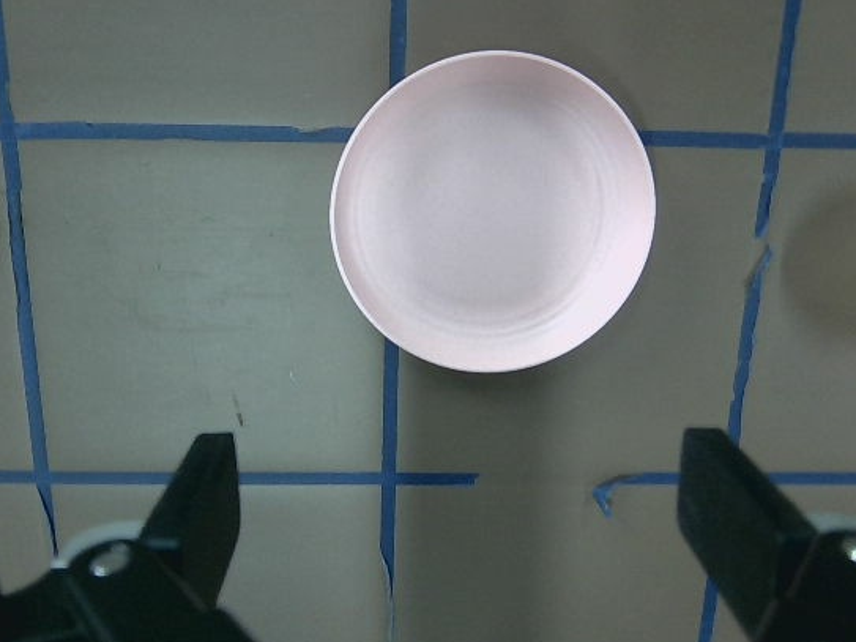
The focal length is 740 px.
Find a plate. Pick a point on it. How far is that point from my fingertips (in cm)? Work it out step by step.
Where the fingertips would meet: pixel (456, 450), depth ≈ 15.9 cm
Plate: pixel (491, 220), depth ≈ 46.8 cm
Forward = object depth − fingertip depth = 46.8 − 15.9 = 30.9 cm
Right of the fingertips ≈ 4.4 cm
Down from the fingertips ≈ -7.1 cm
Total distance = √(forward² + right² + down²) = √(30.9² + 4.4² + (-7.1)²) = 32.0 cm
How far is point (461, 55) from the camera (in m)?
0.42
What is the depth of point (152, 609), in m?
0.09
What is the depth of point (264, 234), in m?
0.47
